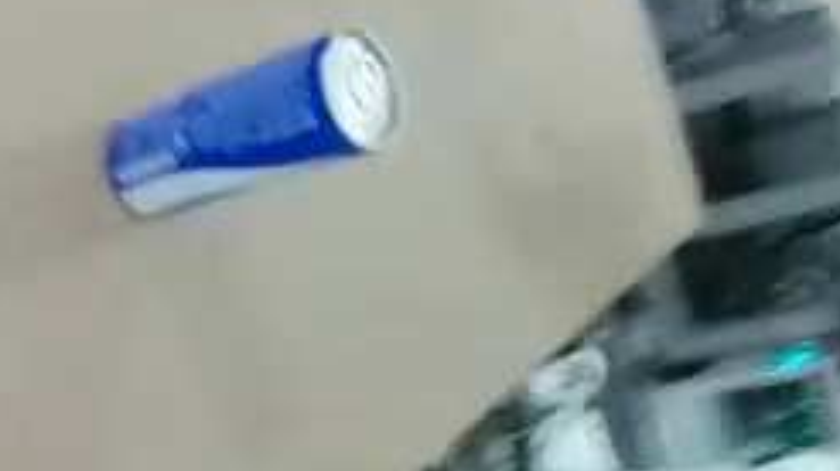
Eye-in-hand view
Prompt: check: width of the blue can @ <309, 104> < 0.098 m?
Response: yes

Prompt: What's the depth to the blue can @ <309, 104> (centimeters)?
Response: 47.3 cm

